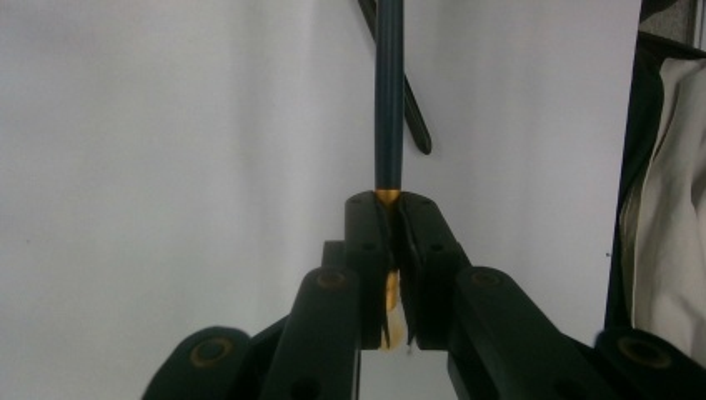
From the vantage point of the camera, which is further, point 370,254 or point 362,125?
point 362,125

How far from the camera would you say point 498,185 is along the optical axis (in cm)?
17.9

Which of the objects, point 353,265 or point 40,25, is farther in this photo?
point 40,25

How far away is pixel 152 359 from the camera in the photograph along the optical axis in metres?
0.155

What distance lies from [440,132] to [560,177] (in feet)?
0.221

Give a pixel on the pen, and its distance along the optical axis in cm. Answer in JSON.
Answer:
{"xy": [388, 92], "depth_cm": 8.1}

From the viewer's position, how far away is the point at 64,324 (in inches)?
5.90

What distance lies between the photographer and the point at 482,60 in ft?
0.583

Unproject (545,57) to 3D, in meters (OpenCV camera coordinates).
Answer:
(0.097, -0.072, 0.182)

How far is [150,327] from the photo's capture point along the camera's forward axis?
155 millimetres

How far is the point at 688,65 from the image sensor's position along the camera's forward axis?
0.289 m

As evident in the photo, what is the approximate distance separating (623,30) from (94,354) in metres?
0.298

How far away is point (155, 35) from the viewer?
0.157 metres

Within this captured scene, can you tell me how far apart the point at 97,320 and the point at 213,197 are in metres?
0.071

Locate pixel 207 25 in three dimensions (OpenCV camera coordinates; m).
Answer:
(-0.065, -0.077, 0.160)

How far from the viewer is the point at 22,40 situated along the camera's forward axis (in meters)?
0.149

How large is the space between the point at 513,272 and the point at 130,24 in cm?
21.0
